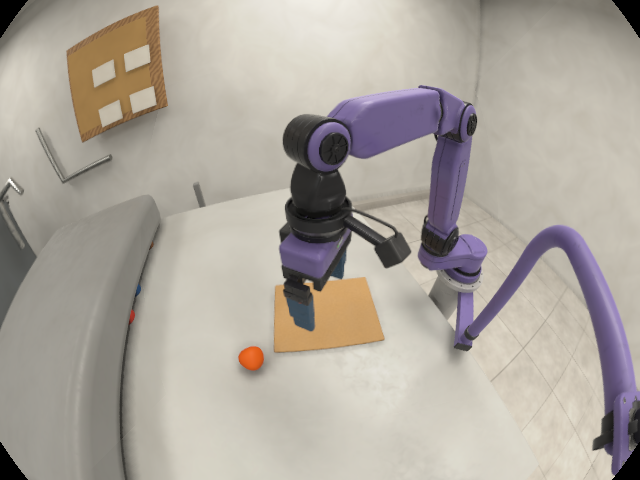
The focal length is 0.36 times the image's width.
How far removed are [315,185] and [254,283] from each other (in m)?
0.564

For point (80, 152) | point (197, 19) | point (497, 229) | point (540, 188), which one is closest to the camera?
point (197, 19)

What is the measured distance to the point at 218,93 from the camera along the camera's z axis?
58.72 inches

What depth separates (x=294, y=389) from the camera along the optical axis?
0.436 meters

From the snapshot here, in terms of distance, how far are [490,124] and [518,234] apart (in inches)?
59.63

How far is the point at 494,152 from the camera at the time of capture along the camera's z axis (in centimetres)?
227.5

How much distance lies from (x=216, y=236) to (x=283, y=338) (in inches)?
21.52

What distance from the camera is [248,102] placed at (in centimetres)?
163.4

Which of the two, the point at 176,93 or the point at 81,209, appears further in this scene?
the point at 81,209

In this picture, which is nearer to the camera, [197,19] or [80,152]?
[197,19]

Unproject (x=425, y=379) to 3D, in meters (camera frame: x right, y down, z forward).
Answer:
(0.252, 0.333, 0.433)

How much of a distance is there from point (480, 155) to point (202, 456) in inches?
148.32

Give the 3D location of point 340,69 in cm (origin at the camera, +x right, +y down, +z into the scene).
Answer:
(18.8, -156.3, 167.7)

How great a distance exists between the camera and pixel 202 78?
53.46 inches

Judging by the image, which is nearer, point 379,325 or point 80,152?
point 379,325

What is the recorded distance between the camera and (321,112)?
1900 mm

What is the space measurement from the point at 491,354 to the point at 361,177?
217.8cm

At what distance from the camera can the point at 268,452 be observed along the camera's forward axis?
0.315 meters

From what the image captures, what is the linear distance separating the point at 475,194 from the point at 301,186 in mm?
3560

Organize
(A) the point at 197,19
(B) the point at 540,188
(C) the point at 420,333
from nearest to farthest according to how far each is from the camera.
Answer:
(C) the point at 420,333, (A) the point at 197,19, (B) the point at 540,188

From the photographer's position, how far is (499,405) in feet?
1.087

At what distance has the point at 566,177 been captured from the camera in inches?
53.60

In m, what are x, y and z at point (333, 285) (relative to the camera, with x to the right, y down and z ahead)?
(0.040, 0.135, 0.667)
